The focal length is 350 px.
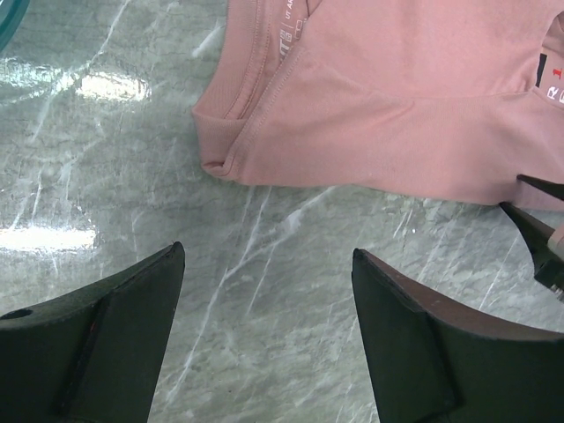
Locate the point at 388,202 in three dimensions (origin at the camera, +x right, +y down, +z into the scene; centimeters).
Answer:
(9.1, -1.0, 29.2)

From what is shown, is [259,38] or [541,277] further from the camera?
[541,277]

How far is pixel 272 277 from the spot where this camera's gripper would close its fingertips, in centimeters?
12.2

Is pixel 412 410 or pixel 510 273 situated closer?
pixel 412 410

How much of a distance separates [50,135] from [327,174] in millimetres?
175

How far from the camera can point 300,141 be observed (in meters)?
0.237

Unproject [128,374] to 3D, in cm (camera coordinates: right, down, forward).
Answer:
(-4.4, 4.6, 9.8)

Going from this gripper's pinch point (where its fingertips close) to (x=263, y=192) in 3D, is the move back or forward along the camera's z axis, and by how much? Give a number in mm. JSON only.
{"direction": "forward", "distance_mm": 99}

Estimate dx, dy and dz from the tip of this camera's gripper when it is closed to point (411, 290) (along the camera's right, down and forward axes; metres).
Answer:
(0.042, 0.004, -0.053)

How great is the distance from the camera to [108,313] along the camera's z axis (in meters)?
0.086

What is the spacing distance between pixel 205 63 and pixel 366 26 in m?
0.118

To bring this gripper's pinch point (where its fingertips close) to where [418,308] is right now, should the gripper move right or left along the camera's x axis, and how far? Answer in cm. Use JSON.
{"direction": "right", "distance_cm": 3.9}

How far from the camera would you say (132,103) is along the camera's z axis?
8.02 inches

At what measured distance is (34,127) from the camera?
0.188 m

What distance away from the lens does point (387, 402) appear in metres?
0.101

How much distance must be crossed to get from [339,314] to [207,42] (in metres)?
0.234

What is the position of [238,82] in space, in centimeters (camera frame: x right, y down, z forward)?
(-2.8, -8.5, 22.3)

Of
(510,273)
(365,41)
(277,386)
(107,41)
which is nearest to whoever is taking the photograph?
(107,41)

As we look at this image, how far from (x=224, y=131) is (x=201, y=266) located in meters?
0.095

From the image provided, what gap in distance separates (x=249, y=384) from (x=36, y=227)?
0.643ft

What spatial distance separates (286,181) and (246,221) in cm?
4.1

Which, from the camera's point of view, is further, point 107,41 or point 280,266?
point 280,266

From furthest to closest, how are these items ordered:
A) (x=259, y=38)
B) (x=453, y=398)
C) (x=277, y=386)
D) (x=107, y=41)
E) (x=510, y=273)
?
(x=510, y=273), (x=277, y=386), (x=259, y=38), (x=107, y=41), (x=453, y=398)

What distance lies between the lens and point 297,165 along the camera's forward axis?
24.0 cm

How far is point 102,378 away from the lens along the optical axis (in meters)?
0.084

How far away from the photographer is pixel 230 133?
217 mm

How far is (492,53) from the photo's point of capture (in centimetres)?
28.8
